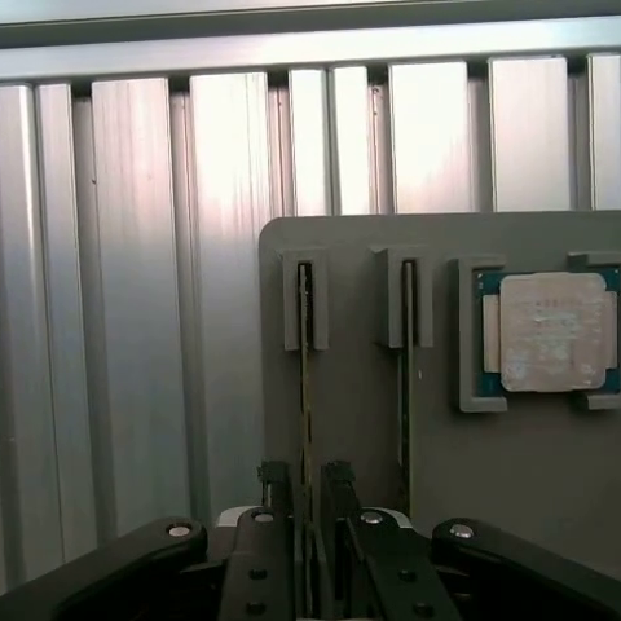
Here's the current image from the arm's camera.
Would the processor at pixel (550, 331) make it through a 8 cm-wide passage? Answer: Yes.
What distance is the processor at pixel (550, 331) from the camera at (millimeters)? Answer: Roughly 183 mm from the viewpoint.
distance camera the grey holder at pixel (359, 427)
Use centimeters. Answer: It's 19.9 cm away.
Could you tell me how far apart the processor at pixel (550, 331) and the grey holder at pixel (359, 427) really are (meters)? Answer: Close to 0.078 m.
